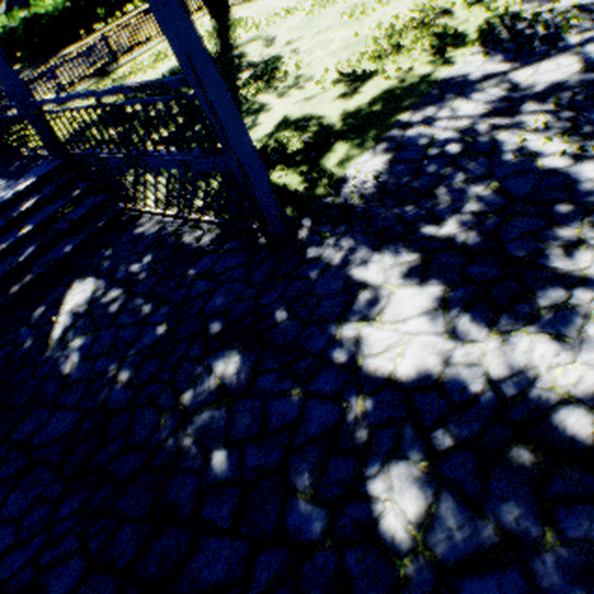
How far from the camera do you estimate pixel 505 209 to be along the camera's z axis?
563 cm

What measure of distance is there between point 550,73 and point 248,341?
16.9 feet

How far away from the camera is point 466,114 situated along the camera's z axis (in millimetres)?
7376

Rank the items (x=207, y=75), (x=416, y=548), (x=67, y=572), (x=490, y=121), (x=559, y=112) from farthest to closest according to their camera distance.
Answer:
(x=490, y=121) > (x=559, y=112) > (x=207, y=75) > (x=67, y=572) > (x=416, y=548)

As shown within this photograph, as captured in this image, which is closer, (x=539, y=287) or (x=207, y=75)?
(x=539, y=287)

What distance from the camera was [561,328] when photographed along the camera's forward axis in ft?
14.3

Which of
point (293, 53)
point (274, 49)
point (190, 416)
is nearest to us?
point (190, 416)

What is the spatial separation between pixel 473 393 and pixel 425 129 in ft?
14.2

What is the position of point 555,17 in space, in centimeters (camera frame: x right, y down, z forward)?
(387, -420, 858)

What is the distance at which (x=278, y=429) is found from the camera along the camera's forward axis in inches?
186

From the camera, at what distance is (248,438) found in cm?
476

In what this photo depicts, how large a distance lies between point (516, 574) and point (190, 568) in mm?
2005

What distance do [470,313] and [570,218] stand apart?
4.34 feet

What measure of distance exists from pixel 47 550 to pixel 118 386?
1.60m

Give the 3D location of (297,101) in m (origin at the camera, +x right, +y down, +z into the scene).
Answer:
(0.00, -3.54, 10.31)

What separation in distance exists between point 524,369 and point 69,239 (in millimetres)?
6753

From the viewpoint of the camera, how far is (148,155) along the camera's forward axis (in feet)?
24.9

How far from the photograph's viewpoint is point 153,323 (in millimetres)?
6557

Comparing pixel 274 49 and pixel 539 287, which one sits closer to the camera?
pixel 539 287

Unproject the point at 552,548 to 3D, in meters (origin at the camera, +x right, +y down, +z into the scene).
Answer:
(1.32, 1.27, 3.37)

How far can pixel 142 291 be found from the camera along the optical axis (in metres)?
7.20

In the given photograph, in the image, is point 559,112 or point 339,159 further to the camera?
point 339,159

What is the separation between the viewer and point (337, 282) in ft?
19.1
